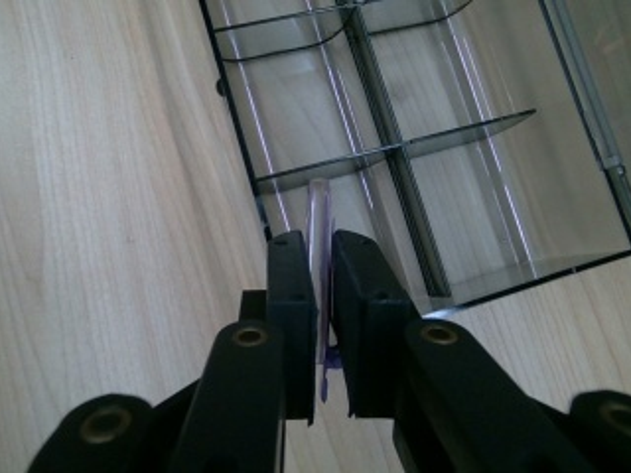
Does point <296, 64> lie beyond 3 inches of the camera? Yes.
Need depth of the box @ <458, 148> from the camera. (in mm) About 200 millimeters.
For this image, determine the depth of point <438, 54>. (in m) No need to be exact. Around 0.20 meters.
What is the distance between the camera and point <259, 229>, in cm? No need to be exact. Maybe 18 centimeters.
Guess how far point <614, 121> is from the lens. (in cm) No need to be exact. That's 22 centimeters.
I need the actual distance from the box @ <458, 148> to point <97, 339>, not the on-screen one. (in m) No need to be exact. That's roughly 0.17 meters.
